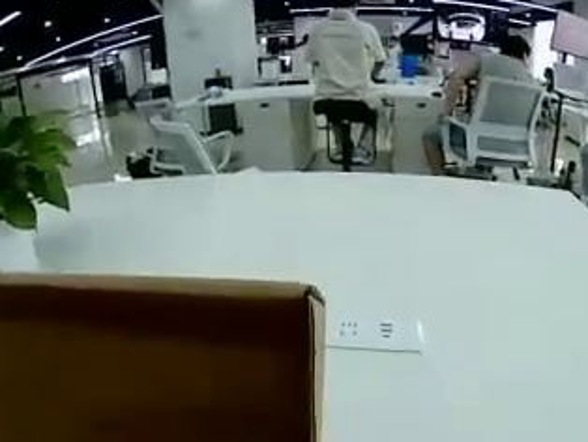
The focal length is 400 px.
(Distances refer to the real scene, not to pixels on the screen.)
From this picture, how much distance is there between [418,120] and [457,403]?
8.997 feet

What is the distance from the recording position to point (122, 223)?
780mm

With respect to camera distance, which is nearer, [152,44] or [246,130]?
[246,130]

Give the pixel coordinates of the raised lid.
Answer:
[103,394]

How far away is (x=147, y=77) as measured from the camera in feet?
18.304

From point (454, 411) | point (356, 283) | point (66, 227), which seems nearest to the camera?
point (454, 411)

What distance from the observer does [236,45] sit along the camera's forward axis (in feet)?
16.845

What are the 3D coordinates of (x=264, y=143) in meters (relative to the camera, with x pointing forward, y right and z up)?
(3.192, -0.234, 0.640)

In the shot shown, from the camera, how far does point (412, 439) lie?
284mm

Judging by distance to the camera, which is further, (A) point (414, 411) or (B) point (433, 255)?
(B) point (433, 255)

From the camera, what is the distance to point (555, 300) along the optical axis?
1.442 ft

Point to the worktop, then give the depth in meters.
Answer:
(514,377), 0.331 meters

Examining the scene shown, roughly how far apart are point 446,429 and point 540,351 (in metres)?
0.164

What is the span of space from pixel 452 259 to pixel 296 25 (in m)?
5.928

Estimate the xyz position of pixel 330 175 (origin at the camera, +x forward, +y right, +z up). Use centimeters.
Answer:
(95.1, 8.8, 11.2)

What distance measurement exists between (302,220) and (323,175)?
0.270 meters

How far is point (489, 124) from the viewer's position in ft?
6.736

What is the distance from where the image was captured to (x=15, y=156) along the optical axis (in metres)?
0.525

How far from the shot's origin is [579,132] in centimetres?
280.7
